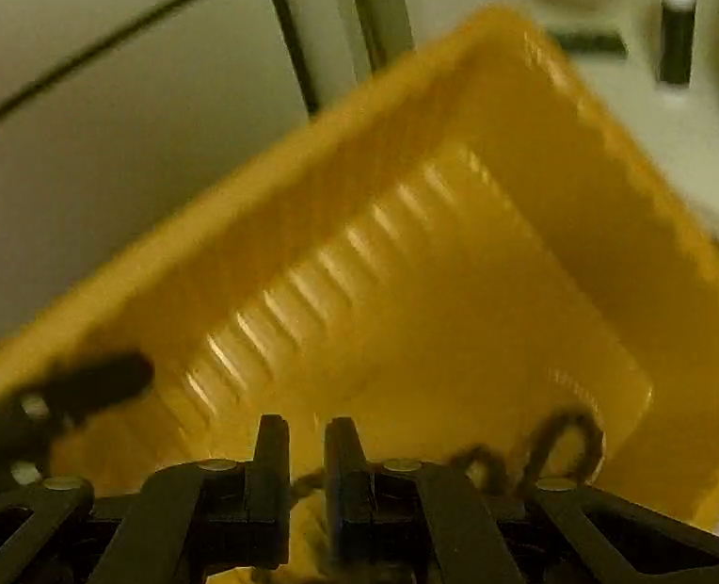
distance camera to the spot at pixel [254, 171] (centimetres) ... 21.7
estimated 3D distance, the spot at pixel [391, 173] to the spot at pixel [269, 66] (centimetres) ... 30.7
the spot at pixel [598, 395] z-depth (centimetres) ... 30.0
more distant of the spot at pixel [163, 316] / the spot at pixel [612, 224] ... spot at pixel [612, 224]
depth of the spot at pixel [391, 173] (centimetres) ... 27.5
camera depth of the spot at pixel [562, 206] (centimetres) ... 28.6
the spot at pixel [269, 66] depth from viewpoint (centimetres) ... 53.9
